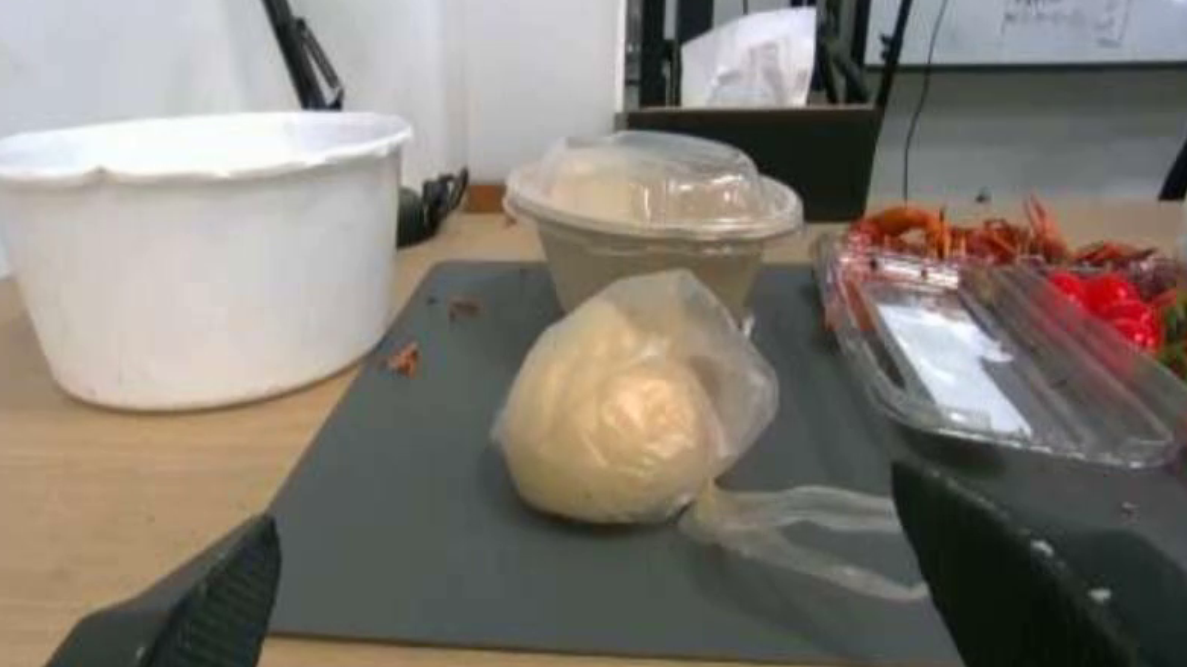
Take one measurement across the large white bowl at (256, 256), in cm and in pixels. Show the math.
Actual span ≈ 18.6 cm
Opposite edges: (14, 277), (396, 244)
Apparent span = √((396 − 14)² + (277 − 244)²) = 383 px
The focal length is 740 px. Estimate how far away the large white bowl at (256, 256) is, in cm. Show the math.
Depth = focal length × actual span ÷ apparent span = 740 × 18.6 ÷ 383 = 35.9 cm
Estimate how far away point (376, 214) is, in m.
0.390
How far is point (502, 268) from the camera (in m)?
0.565
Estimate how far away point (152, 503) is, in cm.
30.3
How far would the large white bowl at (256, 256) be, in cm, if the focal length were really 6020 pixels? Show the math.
Depth = focal length × actual span ÷ apparent span = 6020 × 18.6 ÷ 383 = 292.4 cm
